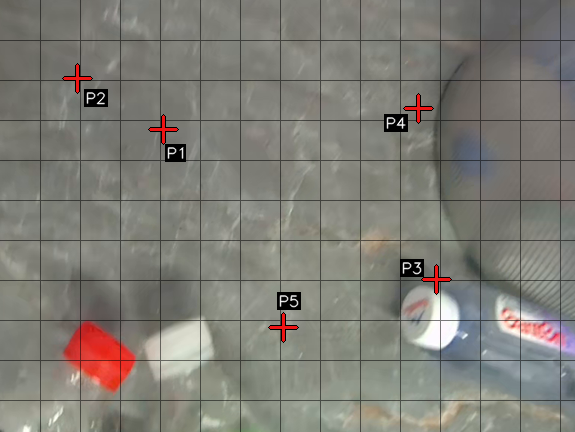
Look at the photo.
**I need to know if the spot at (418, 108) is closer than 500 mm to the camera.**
yes

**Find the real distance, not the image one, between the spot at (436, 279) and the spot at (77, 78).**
265 mm

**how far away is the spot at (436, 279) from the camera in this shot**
368 mm

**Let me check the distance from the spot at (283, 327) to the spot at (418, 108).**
186 mm

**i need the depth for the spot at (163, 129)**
300 mm

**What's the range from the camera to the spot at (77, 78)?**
283 mm

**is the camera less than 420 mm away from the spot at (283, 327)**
yes

